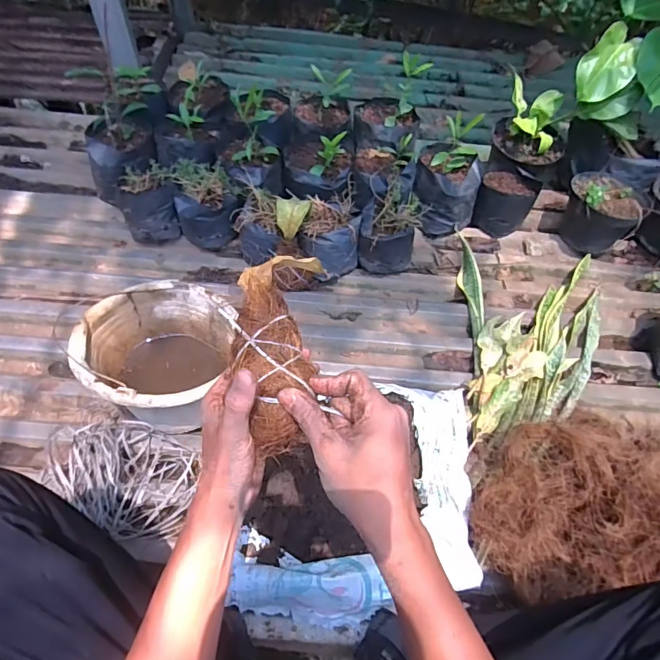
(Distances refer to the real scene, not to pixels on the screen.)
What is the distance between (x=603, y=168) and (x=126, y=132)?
3.595 ft

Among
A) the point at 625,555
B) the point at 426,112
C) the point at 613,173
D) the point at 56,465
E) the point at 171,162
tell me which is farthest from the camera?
the point at 426,112

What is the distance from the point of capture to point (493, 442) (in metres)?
0.75

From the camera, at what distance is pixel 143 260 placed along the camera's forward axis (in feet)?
3.19

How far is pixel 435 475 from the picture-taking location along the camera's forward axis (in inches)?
26.72

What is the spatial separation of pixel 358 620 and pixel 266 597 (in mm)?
124

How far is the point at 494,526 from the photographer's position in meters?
0.63

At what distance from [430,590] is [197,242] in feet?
2.82

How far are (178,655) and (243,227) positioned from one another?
28.76 inches

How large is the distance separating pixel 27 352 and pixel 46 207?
40.5 centimetres

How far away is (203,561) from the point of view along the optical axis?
1.120 ft

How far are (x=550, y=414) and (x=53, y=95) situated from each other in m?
1.51

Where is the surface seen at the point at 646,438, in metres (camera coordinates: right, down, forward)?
(0.452, 0.156, 0.647)

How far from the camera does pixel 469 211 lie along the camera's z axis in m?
1.02

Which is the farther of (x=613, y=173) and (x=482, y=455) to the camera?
(x=613, y=173)

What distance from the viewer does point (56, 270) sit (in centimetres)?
95.1

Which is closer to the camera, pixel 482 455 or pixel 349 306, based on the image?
pixel 482 455

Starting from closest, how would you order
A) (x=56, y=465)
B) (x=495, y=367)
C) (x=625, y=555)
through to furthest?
(x=625, y=555)
(x=56, y=465)
(x=495, y=367)

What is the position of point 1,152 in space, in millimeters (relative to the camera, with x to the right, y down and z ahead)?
(-833, -451, 1147)

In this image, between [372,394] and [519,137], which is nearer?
[372,394]

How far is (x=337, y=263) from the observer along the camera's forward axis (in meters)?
0.93

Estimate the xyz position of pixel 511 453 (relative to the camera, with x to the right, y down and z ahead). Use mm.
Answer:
(270, 184, 674)

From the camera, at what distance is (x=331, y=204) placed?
0.96 m
